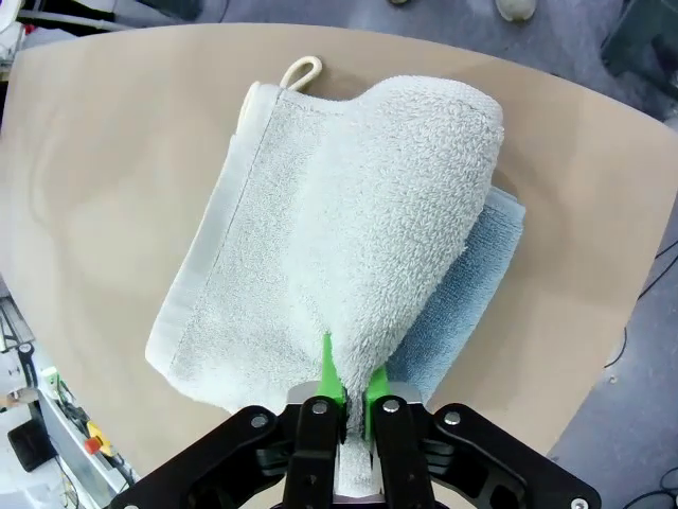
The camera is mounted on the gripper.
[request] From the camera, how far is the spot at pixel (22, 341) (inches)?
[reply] 30.6 inches
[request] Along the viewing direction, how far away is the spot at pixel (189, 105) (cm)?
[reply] 29.2 centimetres
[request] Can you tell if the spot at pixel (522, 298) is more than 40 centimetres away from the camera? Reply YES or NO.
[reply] NO
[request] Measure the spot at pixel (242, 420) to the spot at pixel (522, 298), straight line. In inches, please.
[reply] 6.3 inches
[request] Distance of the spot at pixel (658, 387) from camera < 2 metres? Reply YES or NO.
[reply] YES
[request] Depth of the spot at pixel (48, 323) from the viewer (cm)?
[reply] 56.0 centimetres
